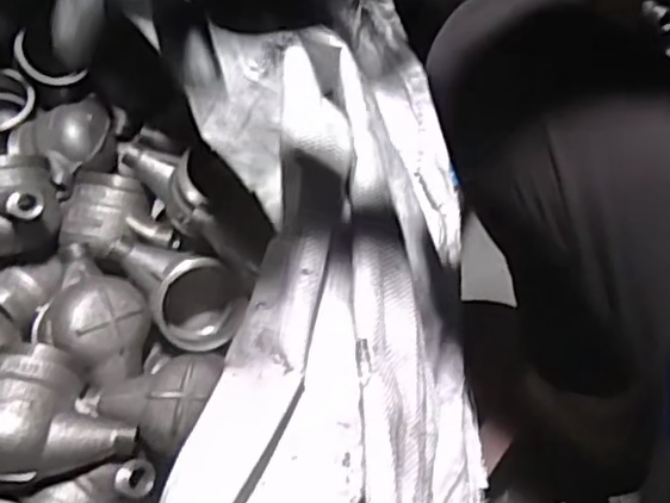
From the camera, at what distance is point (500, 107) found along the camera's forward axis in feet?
1.329

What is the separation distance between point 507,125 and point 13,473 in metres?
0.424

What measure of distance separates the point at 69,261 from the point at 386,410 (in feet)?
1.237

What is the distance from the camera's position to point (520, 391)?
2.263ft

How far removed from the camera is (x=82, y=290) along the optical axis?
0.659m

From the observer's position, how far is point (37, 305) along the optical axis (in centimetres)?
70.0

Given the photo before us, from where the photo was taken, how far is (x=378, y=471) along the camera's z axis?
0.389m

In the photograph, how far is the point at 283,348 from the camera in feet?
1.383

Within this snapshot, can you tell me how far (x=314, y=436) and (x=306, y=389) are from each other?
26 millimetres

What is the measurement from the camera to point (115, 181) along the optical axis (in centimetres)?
71.3

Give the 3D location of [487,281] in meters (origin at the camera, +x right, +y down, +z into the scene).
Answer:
(0.161, 0.028, 0.743)

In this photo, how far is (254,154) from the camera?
528mm

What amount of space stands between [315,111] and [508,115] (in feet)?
0.445

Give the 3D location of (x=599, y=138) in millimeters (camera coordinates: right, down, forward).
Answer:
(154, -65, 395)

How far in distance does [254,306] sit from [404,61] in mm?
409

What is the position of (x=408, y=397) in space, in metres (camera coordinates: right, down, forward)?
(0.047, 0.082, 0.440)

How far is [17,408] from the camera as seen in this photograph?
0.568 meters
